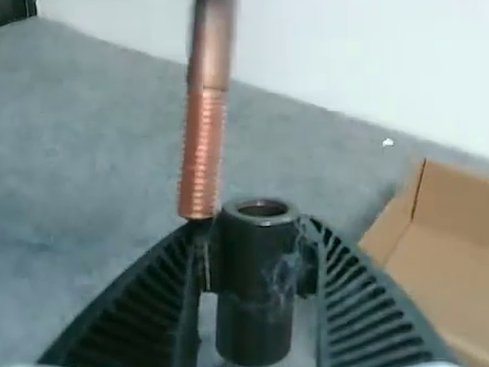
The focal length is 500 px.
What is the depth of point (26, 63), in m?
0.584
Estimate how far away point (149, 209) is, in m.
0.357
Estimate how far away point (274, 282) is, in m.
0.111
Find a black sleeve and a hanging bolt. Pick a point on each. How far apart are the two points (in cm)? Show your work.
Black sleeve: pixel (254, 288), depth ≈ 11.1 cm
Hanging bolt: pixel (204, 123), depth ≈ 11.5 cm
Difference in the image plane ≈ 3.9 cm
Depth difference = 11.5 − 11.1 = 0.4 cm
Straight-line distance = √(difference in the image plane² + depth difference²) = √(3.9² + 0.4²) = 3.9 cm
